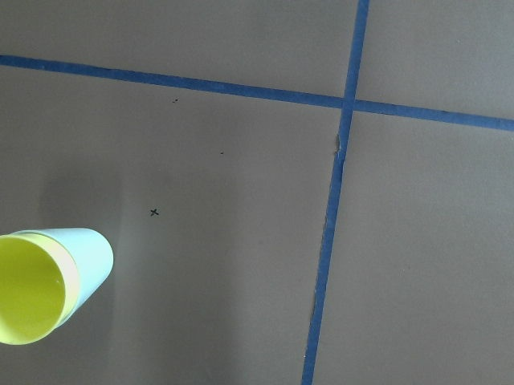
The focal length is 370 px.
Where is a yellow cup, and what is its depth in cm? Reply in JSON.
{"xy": [40, 285], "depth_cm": 32.0}
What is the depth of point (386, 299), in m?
0.349
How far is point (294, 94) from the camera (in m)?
0.342
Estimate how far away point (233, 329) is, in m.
0.353
